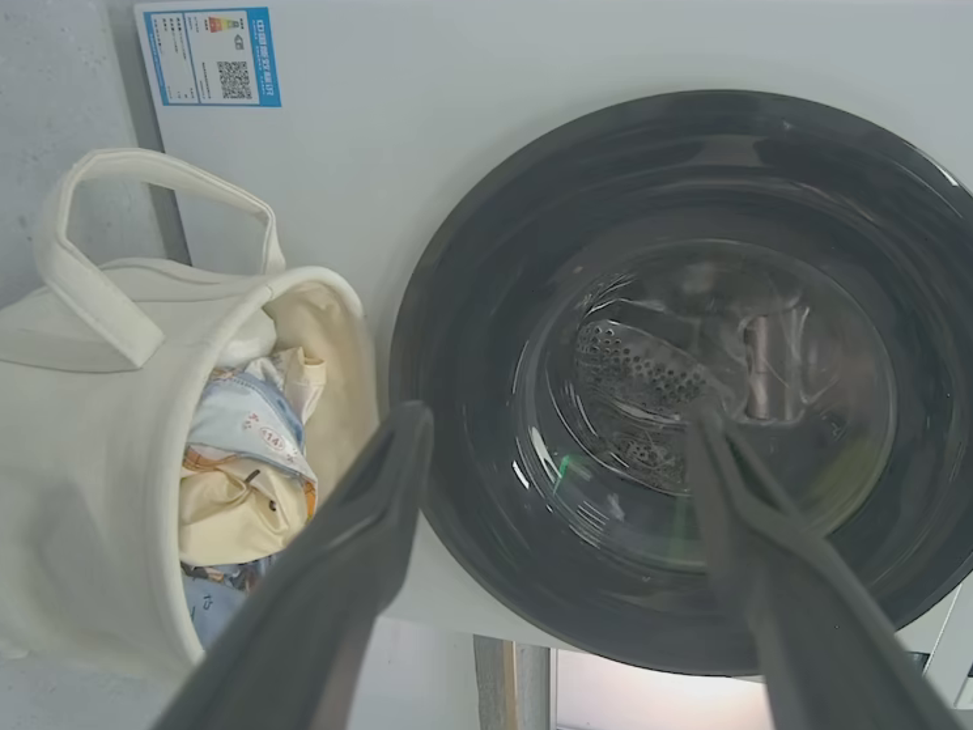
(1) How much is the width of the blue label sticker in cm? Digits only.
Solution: 6.7
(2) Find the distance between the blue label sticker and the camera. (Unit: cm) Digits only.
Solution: 47.1
